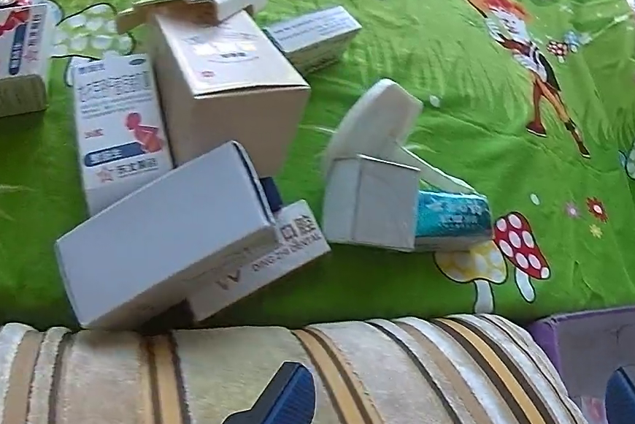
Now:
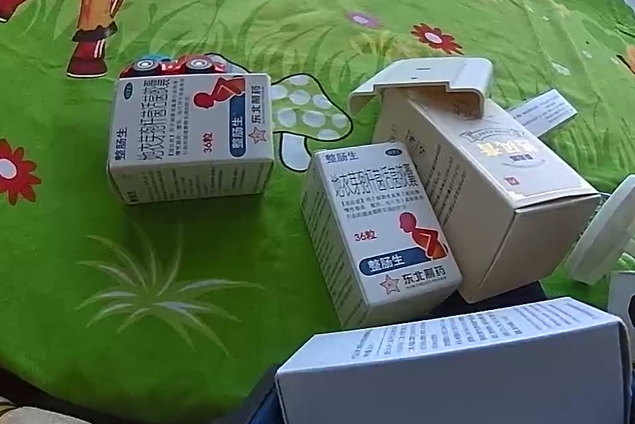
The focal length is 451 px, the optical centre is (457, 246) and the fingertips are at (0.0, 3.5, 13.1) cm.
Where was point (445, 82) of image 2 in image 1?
out of view
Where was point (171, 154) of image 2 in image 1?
out of view
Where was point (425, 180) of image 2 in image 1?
[160, 84]
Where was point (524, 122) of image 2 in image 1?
[286, 33]
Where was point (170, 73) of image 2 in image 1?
out of view
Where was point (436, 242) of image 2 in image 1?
[154, 137]
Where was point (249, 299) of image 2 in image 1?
[22, 200]
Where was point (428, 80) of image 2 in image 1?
out of view
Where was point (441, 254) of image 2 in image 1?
[157, 148]
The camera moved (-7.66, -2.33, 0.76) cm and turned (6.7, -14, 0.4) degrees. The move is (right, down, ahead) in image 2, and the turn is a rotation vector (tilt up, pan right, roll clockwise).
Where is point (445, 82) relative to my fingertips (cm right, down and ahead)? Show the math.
Same point in image 1: out of view, so can't triangulate
Estimated depth ≈ 18.4 cm
Right of the camera ≈ -0.5 cm
Down from the camera ≈ -7.0 cm
From the fingertips = (right, down, depth) - fingertips = (-0.5, -7.0, 18.4) - (0.0, 3.5, 13.1) = (-0.5, -10.5, 5.3) cm
Is that point where the fingertips would close? no
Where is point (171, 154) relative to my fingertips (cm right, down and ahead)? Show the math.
Same point in image 1: out of view, so can't triangulate
Estimated depth ≈ 14.0 cm
Right of the camera ≈ -10.6 cm
Down from the camera ≈ -3.4 cm
From the fingertips = (right, down, depth) - fingertips = (-10.6, -3.4, 14.0) - (0.0, 3.5, 13.1) = (-10.6, -6.9, 0.9) cm
Is that point where the fingertips would close? no
